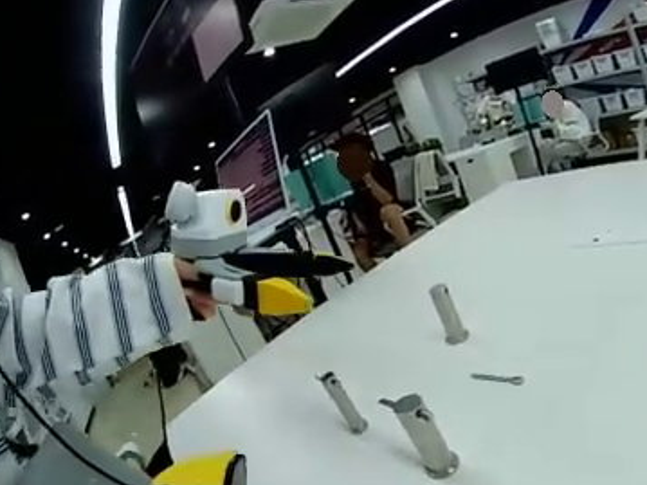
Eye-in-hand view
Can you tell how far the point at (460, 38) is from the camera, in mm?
5229 mm

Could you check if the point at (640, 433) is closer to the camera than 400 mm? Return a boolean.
true

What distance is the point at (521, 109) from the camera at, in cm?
335 cm

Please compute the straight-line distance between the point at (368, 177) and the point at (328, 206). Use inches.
18 in

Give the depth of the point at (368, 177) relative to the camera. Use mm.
2321 mm

